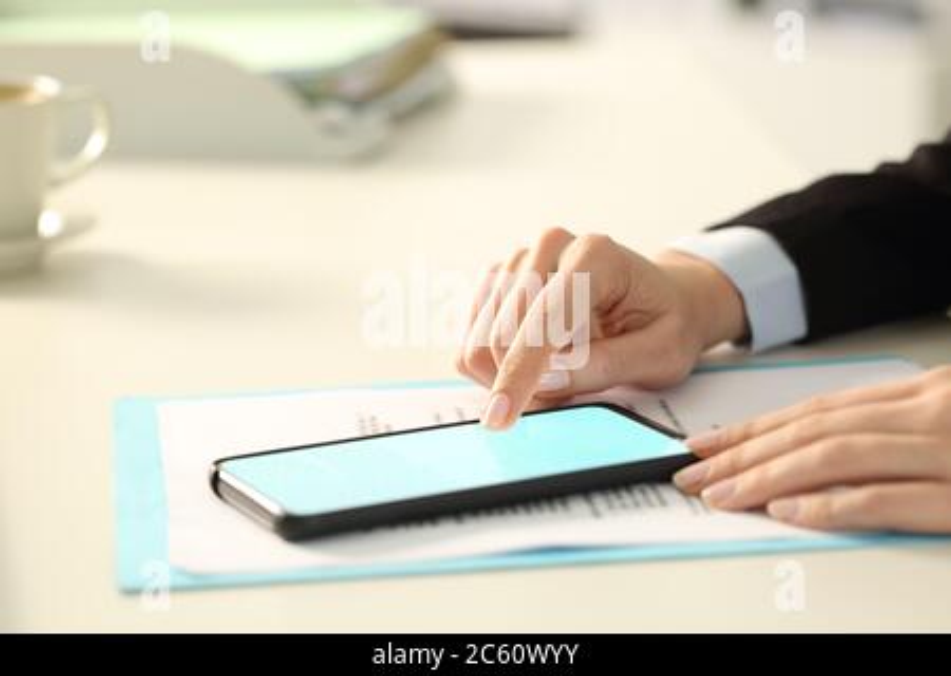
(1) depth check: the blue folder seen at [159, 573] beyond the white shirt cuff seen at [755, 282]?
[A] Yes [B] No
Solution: B
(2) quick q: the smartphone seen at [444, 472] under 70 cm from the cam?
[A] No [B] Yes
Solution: A
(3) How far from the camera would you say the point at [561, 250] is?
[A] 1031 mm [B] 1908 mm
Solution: A
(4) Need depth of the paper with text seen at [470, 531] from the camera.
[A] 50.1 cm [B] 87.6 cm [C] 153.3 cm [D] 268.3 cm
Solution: B
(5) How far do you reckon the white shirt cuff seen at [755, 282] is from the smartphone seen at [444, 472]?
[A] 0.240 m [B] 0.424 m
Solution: A
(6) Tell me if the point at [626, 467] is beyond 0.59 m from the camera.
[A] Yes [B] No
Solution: A
